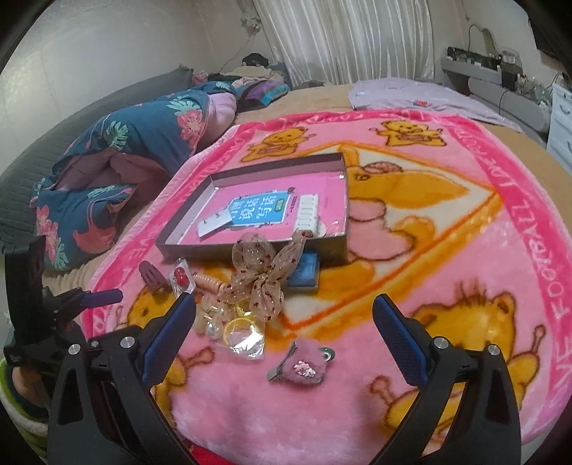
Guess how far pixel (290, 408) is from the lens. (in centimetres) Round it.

That's 15 centimetres.

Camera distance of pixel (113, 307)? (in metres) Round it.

0.29 metres, roughly.

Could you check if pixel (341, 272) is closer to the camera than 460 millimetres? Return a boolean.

true

